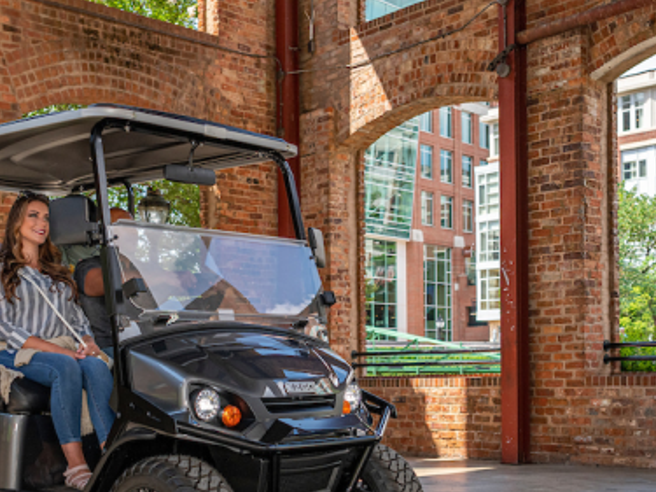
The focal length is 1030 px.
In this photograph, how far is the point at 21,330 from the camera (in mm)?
4486

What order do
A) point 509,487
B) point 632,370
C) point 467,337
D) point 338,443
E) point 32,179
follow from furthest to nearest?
point 467,337 → point 632,370 → point 509,487 → point 32,179 → point 338,443

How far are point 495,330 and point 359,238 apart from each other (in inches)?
1634

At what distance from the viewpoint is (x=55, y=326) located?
458 cm

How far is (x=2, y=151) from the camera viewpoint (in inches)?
207

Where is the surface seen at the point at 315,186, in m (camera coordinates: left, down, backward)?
(0.15, -0.73, -12.62)

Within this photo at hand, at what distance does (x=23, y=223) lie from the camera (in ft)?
15.4

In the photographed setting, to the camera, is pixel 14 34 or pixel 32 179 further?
pixel 14 34

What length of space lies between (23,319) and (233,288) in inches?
38.1

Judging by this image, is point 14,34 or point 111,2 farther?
point 111,2

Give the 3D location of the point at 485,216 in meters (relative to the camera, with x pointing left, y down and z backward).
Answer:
(-8.56, -1.61, -56.53)

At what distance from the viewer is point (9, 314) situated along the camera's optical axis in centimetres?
457

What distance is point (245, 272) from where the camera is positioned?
459 centimetres

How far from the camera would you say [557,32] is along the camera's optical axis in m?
10.1

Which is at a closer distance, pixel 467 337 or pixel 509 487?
pixel 509 487

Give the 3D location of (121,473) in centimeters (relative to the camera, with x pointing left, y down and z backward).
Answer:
(80, 88, -394)

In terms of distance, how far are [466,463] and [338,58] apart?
5.20 meters

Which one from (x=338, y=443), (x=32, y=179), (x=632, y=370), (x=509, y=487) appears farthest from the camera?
(x=632, y=370)

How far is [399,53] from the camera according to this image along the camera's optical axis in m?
11.8

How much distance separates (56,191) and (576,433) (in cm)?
573

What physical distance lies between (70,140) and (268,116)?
8245 millimetres

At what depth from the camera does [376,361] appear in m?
12.5

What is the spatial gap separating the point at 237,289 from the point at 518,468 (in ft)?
19.0
